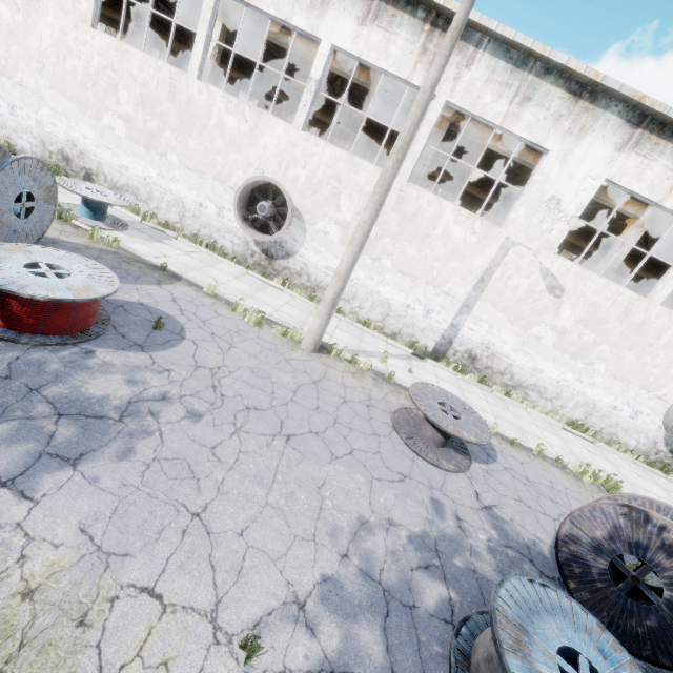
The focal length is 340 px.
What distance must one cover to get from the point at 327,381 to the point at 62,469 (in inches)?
212

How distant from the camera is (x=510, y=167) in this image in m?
21.7

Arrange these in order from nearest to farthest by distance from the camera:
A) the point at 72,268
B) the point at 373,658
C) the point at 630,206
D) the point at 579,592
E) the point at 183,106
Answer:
the point at 373,658
the point at 579,592
the point at 72,268
the point at 183,106
the point at 630,206

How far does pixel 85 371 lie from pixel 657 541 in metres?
8.96

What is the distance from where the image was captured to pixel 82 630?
288cm

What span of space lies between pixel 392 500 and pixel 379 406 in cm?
283

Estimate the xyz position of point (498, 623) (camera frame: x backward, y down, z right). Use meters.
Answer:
(-3.59, 3.06, 1.73)

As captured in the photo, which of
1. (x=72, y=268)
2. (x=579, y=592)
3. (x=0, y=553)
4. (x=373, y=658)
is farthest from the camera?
(x=72, y=268)

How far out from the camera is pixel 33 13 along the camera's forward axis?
39.1 feet

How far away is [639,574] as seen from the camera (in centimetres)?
495

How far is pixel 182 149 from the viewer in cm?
1260

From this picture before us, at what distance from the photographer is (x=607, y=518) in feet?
17.4

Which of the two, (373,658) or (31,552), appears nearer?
(31,552)

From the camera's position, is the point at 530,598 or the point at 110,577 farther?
the point at 530,598

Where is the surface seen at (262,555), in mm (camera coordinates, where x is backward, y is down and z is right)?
(-4051, 2639, -892)

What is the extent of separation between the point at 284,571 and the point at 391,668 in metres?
1.48

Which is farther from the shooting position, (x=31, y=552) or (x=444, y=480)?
(x=444, y=480)

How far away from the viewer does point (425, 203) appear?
11.9m

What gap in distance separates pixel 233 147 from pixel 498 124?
29.8 feet

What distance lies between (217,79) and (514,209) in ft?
93.8

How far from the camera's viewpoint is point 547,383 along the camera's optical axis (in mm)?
13250

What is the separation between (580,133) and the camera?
10.6m

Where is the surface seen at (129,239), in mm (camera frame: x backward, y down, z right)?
(-11016, -3184, -6764)
